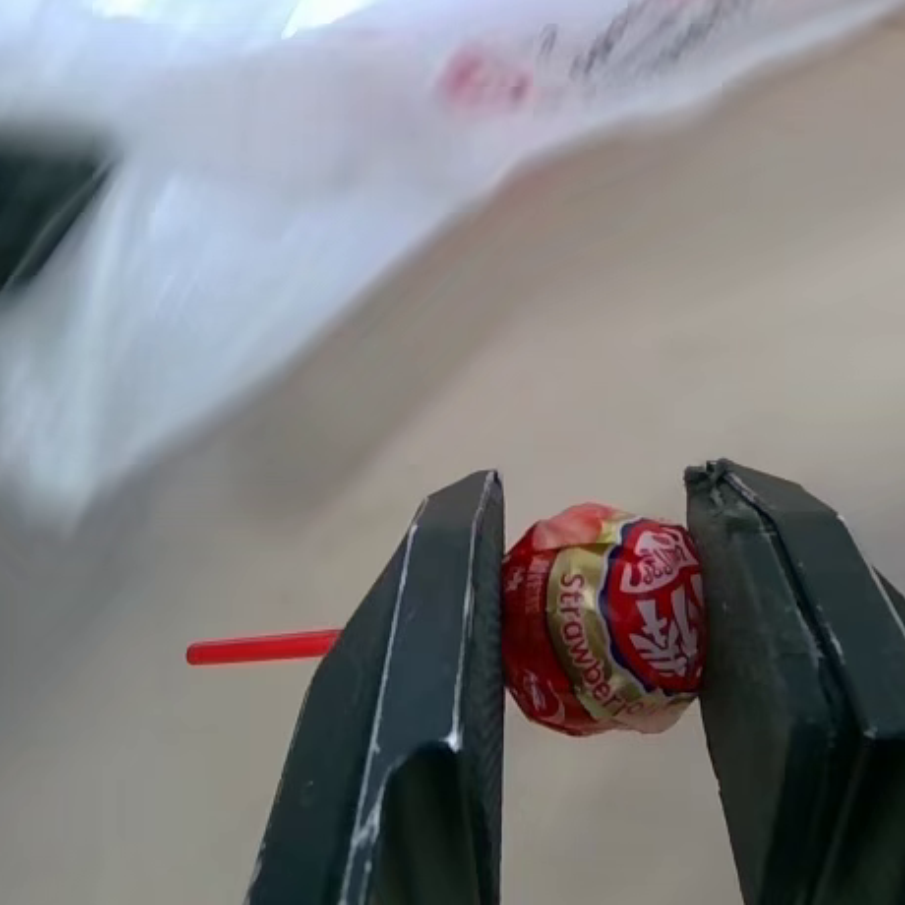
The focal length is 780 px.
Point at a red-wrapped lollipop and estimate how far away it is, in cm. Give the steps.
Location: (603, 622)
Endpoints: (603, 506), (603, 730)
Span in pixels = 730 - 506 = 224 px
Actual span ≈ 2.4 cm
Depth = focal length * actual span / span in pixels = 780 * 2.4 / 224 = 8.4 cm
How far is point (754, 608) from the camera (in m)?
0.067
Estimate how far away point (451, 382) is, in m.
0.182
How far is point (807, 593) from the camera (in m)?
0.067
